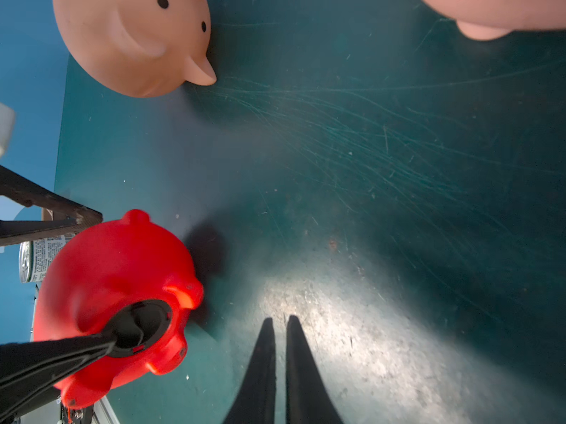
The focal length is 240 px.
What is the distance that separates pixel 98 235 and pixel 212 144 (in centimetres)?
10.9

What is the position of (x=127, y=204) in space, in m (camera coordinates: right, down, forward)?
(-0.202, -0.009, 0.300)

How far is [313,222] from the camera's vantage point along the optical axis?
15.5 cm

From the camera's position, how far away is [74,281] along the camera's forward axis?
0.477 ft

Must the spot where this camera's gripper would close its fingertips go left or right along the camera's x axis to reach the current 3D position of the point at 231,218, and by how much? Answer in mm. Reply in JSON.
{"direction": "left", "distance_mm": 40}

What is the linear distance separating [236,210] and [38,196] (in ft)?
0.49

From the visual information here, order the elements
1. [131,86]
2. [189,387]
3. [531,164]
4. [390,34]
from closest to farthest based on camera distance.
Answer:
[531,164] → [390,34] → [131,86] → [189,387]

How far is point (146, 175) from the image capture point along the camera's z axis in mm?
275

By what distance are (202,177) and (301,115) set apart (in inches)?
4.30

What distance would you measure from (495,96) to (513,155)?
2.6cm

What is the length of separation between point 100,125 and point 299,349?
446 mm

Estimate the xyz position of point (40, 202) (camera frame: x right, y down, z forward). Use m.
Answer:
(-0.187, -0.007, 0.175)

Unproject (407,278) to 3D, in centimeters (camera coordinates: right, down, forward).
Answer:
(6.3, 3.1, 12.6)

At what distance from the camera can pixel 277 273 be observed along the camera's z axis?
16.9cm

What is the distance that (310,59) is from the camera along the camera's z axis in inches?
6.24

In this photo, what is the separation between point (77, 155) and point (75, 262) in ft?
1.29

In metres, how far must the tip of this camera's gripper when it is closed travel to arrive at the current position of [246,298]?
0.09

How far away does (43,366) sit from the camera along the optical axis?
121 millimetres

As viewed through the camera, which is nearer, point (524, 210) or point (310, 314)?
point (524, 210)

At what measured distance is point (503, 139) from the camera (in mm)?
107

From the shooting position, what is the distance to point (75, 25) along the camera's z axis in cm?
14.9

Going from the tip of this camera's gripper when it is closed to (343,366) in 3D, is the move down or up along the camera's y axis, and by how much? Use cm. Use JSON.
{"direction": "down", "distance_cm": 3.7}

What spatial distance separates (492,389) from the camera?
10.8 cm

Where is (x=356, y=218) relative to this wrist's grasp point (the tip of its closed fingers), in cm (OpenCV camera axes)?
(4.6, -4.4, 4.3)

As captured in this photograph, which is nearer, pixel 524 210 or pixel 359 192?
pixel 524 210

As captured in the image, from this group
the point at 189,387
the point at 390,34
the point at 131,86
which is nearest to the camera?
the point at 390,34
